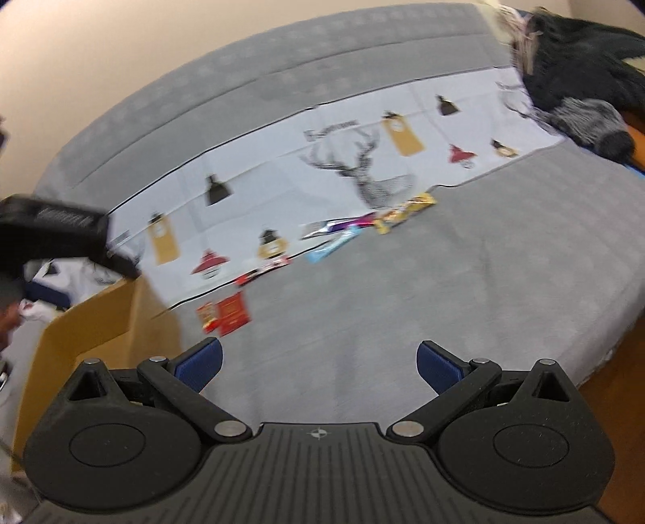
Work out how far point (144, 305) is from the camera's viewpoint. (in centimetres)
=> about 40.6 cm
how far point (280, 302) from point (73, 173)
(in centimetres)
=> about 68.2 cm
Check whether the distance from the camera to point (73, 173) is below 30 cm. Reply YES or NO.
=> NO
